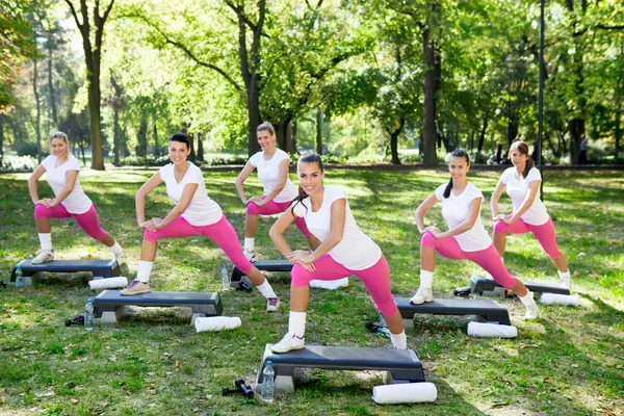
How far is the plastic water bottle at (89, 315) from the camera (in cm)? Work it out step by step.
Endpoints: (88, 298), (89, 330)
True span ≈ 35.8 cm
Span in the image = √((89 - 88)² + (330 - 298)²) = 32 px
Focal length ≈ 620 px
Depth = focal length × true span / span in the image = 620 × 35.8 / 32 = 693.6 cm
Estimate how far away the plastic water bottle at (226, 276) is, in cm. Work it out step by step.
Endpoints: (225, 264), (226, 290)
True span ≈ 38.3 cm
Span in the image = √((226 - 225)² + (290 - 264)²) = 26 px
Depth = focal length × true span / span in the image = 620 × 38.3 / 26 = 913.3 cm
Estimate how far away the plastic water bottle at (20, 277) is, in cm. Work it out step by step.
Endpoints: (18, 267), (17, 287)
True span ≈ 28.8 cm
Span in the image = √((18 - 17)² + (287 - 267)²) = 20 px
Depth = focal length × true span / span in the image = 620 × 28.8 / 20 = 892.8 cm
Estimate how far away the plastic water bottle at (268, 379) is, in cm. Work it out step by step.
Endpoints: (268, 360), (267, 402)
True span ≈ 35.5 cm
Span in the image = √((268 - 267)² + (402 - 360)²) = 42 px
Depth = focal length × true span / span in the image = 620 × 35.5 / 42 = 524.0 cm
